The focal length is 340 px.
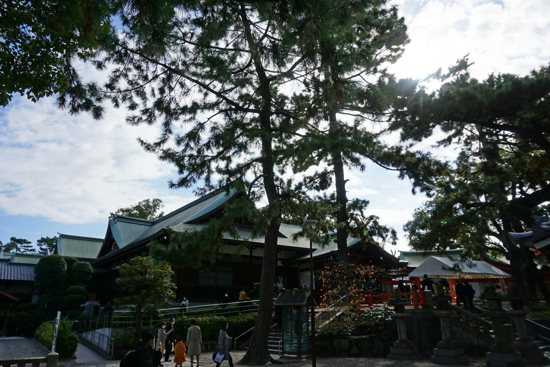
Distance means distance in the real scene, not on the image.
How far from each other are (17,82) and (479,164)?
47.2 ft

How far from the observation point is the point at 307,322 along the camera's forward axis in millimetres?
12140

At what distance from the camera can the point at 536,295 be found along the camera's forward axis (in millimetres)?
18781

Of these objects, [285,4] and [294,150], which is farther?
[294,150]

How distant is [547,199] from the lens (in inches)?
363

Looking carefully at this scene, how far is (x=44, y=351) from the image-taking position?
39.3ft

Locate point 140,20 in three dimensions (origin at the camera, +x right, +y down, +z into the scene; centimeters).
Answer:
(-192, -233, 479)

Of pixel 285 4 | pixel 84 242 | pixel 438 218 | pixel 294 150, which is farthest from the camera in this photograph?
pixel 84 242

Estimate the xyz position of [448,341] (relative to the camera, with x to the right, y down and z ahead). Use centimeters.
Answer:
(502, 457, 985)

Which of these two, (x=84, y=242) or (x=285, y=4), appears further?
(x=84, y=242)

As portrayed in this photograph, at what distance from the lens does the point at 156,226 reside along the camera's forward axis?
2497 cm

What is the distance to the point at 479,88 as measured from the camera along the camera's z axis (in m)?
8.45

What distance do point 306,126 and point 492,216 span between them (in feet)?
21.3

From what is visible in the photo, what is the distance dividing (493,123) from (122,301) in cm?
1272

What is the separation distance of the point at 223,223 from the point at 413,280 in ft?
74.1

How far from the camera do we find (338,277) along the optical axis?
1456 centimetres

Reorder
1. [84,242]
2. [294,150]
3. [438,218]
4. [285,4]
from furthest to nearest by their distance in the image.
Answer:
[84,242], [438,218], [294,150], [285,4]

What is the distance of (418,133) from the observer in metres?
9.97

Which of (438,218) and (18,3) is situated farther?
(438,218)

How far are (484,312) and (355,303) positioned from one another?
4623 millimetres

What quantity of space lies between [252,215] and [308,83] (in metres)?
4.00

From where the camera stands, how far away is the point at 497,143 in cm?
1036

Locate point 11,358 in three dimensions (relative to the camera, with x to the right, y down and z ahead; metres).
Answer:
(-6.28, 4.19, 8.01)
